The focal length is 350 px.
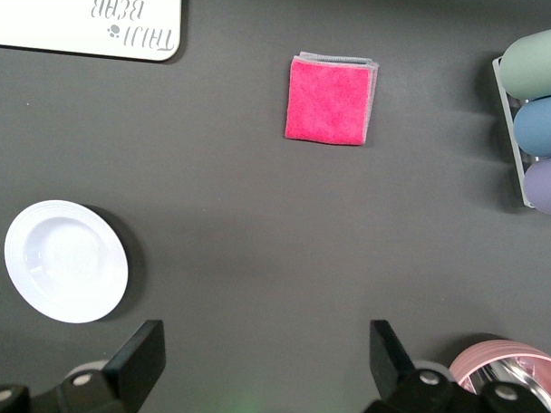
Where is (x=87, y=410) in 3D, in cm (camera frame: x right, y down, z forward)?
(-4.9, 5.4, 9.2)

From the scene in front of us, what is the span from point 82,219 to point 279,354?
406 mm

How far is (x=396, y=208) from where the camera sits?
0.543 meters

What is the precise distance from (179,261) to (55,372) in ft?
1.195

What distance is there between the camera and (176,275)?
2.017 feet

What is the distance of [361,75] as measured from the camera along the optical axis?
0.496 m

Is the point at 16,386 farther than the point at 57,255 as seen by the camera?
No

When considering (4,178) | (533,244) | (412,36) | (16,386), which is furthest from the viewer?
(4,178)

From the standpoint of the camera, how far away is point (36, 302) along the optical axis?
0.631m

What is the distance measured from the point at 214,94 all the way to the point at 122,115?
6.14 inches

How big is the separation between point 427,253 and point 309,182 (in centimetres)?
21.9

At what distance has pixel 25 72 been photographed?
0.575 meters

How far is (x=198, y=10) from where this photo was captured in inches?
20.51

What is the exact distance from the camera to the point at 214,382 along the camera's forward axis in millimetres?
648

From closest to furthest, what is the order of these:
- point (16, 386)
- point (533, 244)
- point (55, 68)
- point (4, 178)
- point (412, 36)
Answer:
point (16, 386) < point (412, 36) < point (533, 244) < point (55, 68) < point (4, 178)

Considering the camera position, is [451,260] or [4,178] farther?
[4,178]

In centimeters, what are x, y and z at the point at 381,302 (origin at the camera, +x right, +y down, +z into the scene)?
(17.5, 16.0, 57.6)

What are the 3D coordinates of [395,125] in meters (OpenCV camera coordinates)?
(0.179, -0.121, 0.517)

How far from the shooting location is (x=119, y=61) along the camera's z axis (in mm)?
551

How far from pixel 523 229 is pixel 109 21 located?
0.711 metres

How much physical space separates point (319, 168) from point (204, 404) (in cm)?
49.5

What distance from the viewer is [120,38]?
542 millimetres
